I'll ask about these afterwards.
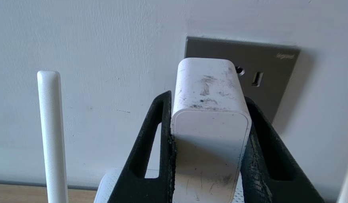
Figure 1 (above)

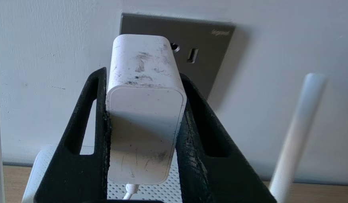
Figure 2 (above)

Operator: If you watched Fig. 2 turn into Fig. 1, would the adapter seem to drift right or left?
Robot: Right
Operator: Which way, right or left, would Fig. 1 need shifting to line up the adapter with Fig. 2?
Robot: Left
